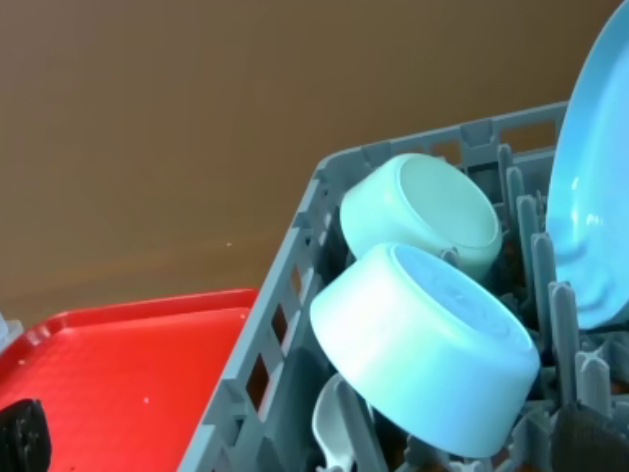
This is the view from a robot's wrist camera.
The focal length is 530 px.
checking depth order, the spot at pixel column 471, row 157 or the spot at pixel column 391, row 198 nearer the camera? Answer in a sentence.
The spot at pixel column 391, row 198 is nearer.

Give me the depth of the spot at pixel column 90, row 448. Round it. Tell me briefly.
15 inches from the camera.

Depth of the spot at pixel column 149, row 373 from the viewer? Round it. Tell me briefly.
Depth: 18 inches.

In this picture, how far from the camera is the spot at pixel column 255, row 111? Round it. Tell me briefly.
24 inches or so.

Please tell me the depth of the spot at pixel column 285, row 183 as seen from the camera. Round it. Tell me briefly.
Depth: 25 inches.

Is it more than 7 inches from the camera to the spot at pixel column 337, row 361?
yep

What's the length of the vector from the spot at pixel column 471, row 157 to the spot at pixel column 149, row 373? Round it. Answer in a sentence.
I get 14 inches.

